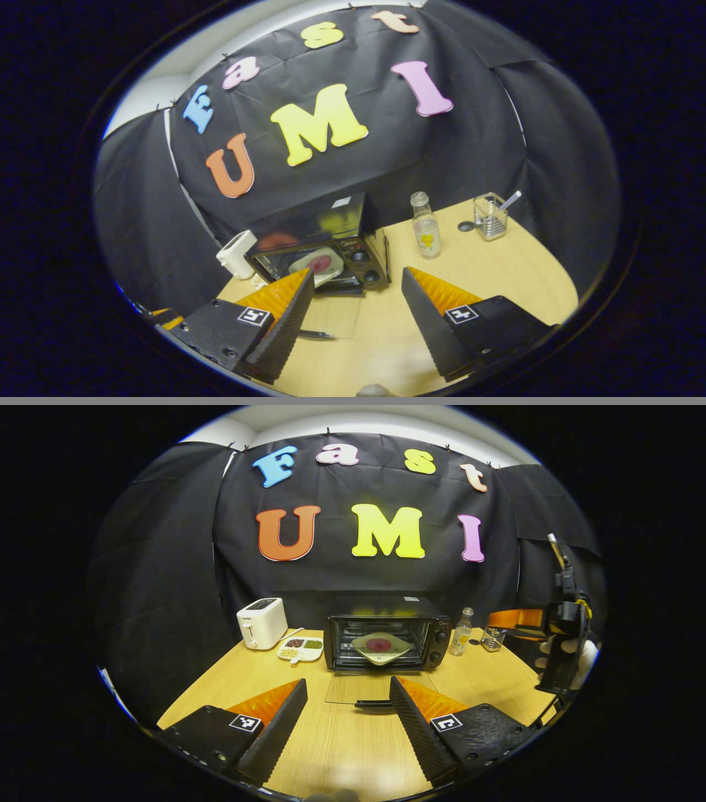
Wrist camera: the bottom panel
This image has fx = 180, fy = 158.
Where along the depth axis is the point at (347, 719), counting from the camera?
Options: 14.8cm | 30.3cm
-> 30.3cm
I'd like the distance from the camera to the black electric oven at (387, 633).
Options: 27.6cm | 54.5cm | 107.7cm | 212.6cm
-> 54.5cm
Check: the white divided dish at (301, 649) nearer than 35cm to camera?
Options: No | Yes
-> No
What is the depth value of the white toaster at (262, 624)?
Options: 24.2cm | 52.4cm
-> 52.4cm
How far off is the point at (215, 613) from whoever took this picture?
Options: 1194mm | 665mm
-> 665mm
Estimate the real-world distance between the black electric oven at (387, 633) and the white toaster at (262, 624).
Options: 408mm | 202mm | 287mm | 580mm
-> 408mm
